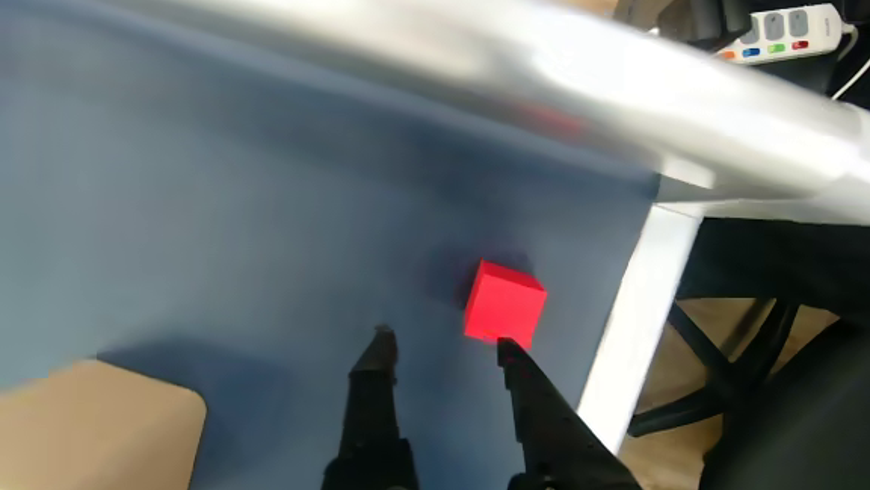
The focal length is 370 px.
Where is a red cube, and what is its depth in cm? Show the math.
Position in the image: (505, 304)
Edges: (470, 296), (537, 317)
Span in the image = √((537 − 470)² + (317 − 296)²) = 70 px
Real span ≈ 3.2 cm
Distance from the camera = focal length × real span / span in the image = 370 × 3.2 / 70 = 16.9 cm
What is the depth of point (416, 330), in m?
0.201
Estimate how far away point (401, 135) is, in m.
0.189
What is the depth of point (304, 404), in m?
0.203
